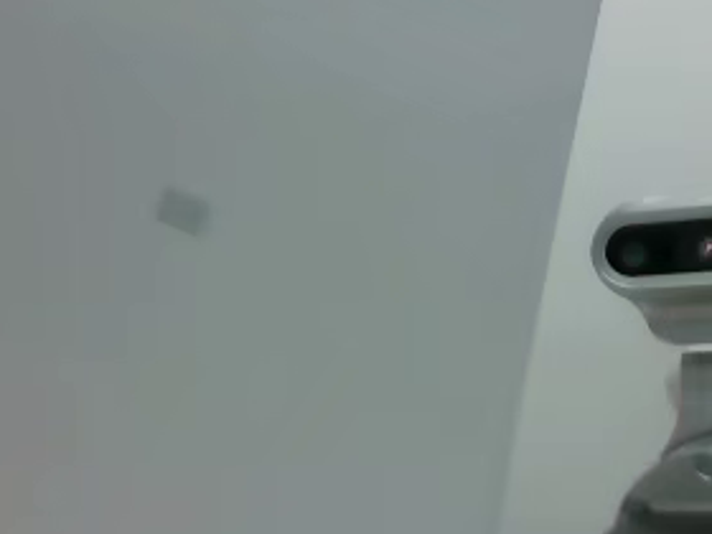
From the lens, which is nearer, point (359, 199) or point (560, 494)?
point (359, 199)

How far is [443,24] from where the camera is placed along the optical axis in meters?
0.851

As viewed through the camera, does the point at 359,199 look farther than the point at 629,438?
No

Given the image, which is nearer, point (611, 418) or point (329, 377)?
point (329, 377)

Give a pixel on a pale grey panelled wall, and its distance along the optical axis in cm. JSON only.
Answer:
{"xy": [247, 164], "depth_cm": 86.0}

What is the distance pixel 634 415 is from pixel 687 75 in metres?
0.527

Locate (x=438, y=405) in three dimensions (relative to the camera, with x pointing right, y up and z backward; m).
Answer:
(0.044, -0.075, -0.844)

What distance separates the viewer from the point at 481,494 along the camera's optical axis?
0.842 m

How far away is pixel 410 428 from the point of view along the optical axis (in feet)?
2.773

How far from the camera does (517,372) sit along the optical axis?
2.760 ft

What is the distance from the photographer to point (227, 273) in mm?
859

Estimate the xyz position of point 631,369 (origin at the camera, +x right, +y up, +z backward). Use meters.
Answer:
(0.420, -0.159, -2.453)

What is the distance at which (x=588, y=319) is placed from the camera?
245.8cm

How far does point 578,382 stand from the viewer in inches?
96.75

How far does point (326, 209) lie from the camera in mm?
854

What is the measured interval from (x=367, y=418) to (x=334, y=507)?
0.052 m

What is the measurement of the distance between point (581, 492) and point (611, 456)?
72 millimetres

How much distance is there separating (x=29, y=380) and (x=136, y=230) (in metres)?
0.106
